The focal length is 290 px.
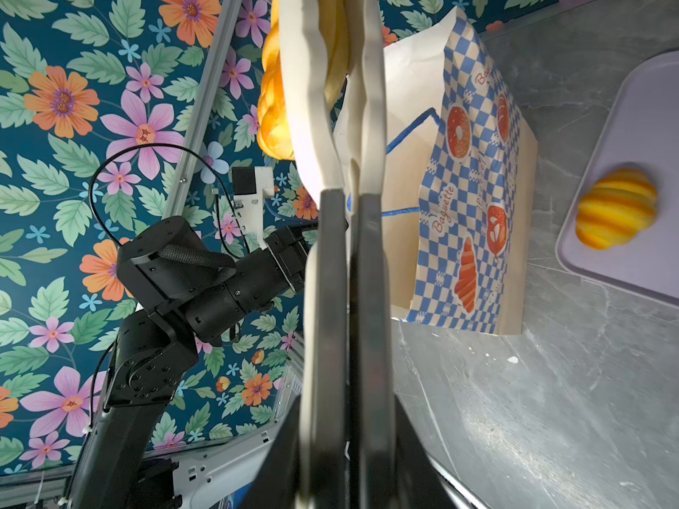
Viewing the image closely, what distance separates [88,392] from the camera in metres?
0.60

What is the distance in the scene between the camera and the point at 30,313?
52.6cm

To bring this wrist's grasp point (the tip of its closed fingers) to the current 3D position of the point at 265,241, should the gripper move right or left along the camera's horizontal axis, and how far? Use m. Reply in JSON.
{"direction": "left", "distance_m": 0.078}

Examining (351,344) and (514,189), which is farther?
(514,189)

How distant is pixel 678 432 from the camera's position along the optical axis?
0.29m

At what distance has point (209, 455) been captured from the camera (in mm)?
435

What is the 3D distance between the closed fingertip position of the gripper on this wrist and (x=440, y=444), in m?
0.47

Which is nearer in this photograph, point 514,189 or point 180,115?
point 514,189

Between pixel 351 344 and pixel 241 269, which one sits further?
pixel 241 269

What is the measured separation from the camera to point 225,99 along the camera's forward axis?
0.63m

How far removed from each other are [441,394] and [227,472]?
1.139 feet

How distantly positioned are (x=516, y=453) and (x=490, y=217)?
0.31 meters

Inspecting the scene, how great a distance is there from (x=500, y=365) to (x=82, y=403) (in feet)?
2.59

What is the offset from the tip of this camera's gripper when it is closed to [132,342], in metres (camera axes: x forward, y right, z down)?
(0.181, -0.197, 0.030)

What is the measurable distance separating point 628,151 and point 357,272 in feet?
1.54

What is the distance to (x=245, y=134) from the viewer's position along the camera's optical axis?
0.67m

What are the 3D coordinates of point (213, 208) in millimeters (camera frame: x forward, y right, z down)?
(664, -290, -101)

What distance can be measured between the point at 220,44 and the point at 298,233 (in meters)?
0.49

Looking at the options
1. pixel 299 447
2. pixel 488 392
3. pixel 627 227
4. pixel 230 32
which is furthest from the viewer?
pixel 230 32

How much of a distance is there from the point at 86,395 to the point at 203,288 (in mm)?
551

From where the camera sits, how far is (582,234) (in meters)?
0.35

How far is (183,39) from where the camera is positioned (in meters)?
0.56

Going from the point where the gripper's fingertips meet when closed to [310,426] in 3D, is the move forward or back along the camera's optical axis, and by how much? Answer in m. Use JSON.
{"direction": "back", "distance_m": 0.034}

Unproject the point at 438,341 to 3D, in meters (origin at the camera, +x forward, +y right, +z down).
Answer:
(0.506, 0.176, 0.143)

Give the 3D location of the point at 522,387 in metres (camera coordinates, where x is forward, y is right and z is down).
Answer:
(0.397, 0.254, 0.173)

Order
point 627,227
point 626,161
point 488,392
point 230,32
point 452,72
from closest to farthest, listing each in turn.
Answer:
point 452,72
point 627,227
point 626,161
point 488,392
point 230,32

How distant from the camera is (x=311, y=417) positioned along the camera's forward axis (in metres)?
0.06
